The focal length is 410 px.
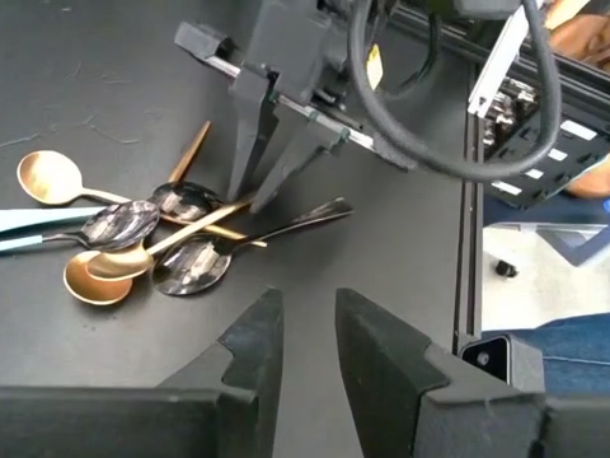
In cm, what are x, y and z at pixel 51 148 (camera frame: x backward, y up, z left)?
(-29.1, 6.1, 19.0)

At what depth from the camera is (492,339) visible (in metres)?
0.276

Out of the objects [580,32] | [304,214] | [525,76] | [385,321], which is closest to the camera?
[385,321]

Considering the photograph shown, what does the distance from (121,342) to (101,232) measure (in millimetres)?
71

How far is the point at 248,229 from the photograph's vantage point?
30.8cm

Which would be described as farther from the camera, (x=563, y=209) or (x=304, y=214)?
(x=563, y=209)

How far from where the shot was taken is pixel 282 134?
0.372m

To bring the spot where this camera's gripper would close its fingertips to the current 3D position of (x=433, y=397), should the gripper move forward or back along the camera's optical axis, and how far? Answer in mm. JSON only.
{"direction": "back", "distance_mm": 52}

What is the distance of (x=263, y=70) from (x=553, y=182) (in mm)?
559

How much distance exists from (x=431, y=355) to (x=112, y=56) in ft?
1.278

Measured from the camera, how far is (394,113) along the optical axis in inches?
17.24

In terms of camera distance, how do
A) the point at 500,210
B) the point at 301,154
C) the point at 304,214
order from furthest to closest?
the point at 500,210
the point at 304,214
the point at 301,154

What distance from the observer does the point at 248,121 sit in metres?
0.277

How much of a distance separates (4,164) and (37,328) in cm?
12.7

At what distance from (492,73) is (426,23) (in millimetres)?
118

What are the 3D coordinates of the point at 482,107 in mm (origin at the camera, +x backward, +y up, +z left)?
(-485, 138, -199)

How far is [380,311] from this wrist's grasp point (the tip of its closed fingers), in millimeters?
24

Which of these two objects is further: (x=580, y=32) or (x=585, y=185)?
(x=580, y=32)

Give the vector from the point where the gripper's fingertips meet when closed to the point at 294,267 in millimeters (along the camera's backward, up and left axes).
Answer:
(-194, -8, 9)

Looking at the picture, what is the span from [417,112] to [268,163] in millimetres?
193

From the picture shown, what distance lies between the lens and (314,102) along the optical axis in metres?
0.268

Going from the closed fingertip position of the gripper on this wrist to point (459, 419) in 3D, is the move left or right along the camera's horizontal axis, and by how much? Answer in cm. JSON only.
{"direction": "right", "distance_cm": 1.8}

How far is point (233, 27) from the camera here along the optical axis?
0.432 meters

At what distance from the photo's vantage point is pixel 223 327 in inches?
10.40

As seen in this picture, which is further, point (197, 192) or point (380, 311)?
point (197, 192)

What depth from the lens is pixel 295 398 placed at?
256mm

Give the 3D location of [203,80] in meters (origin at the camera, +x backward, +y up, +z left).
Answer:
(-0.376, 0.137, 0.094)
